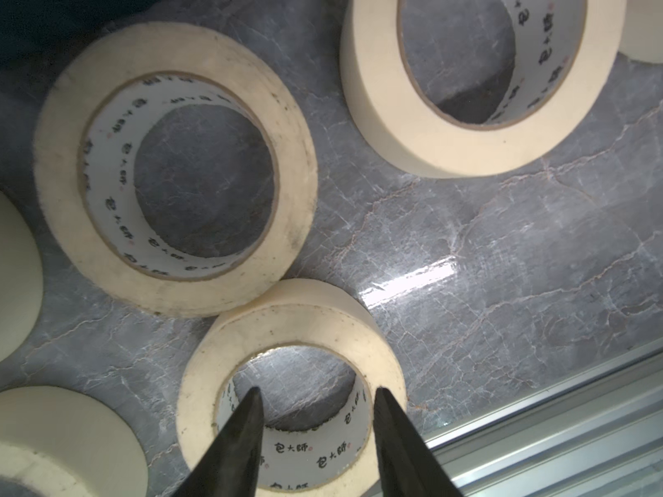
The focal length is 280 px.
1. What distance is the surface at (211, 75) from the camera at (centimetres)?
10.5
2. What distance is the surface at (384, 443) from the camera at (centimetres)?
7.1
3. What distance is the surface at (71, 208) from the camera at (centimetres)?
10.6
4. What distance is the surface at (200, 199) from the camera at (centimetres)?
14.6
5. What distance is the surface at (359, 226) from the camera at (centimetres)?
16.1
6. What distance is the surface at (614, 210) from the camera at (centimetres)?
18.0
